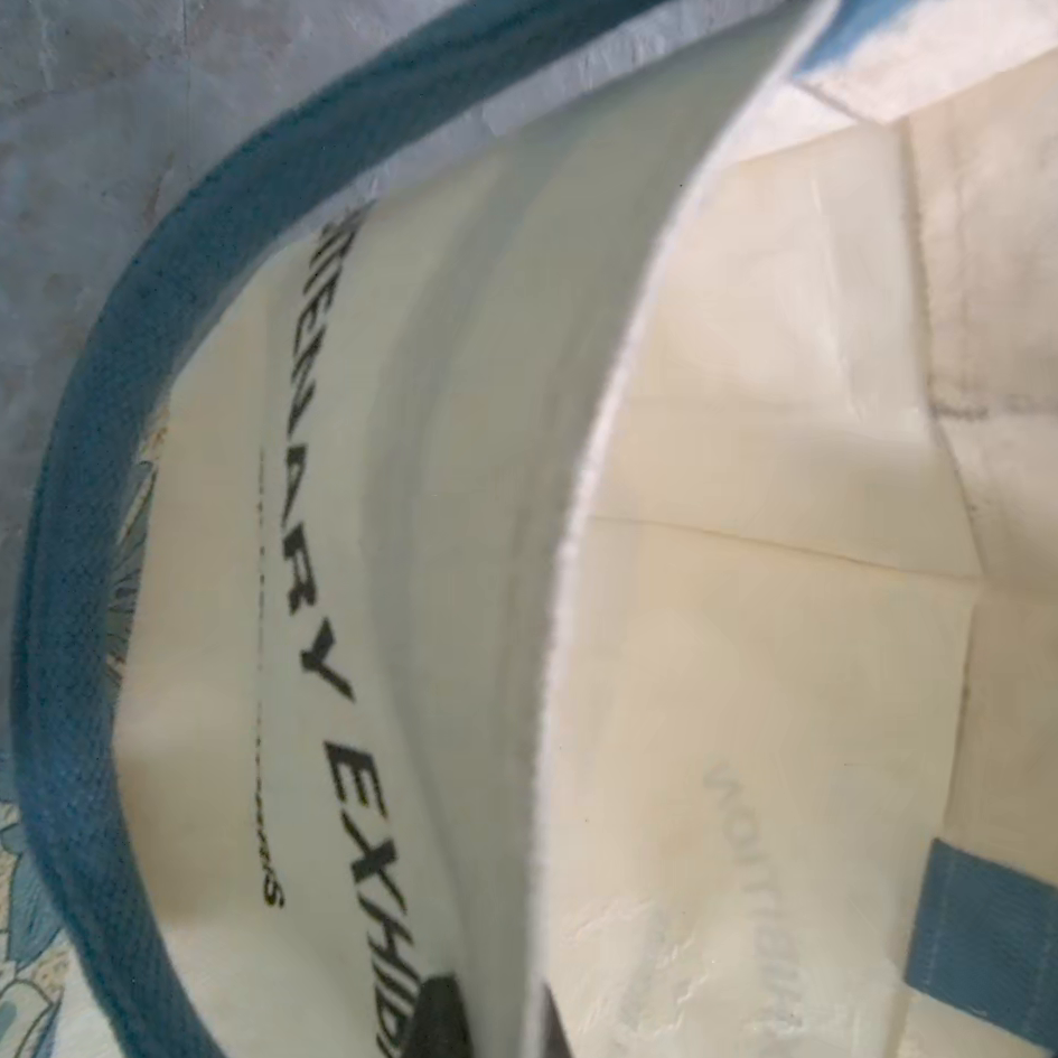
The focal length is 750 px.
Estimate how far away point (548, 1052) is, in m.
0.076
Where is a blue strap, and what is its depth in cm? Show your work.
Location: (1007, 953)
Edges: (980, 1018), (1034, 879)
Apparent size = √((1034 − 980)² + (1018 − 879)²) = 149 px
True size ≈ 4.2 cm
Depth = focal length × true size / apparent size = 750 × 4.2 / 149 = 21.1 cm
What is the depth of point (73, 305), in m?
0.254
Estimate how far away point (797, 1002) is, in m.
0.239
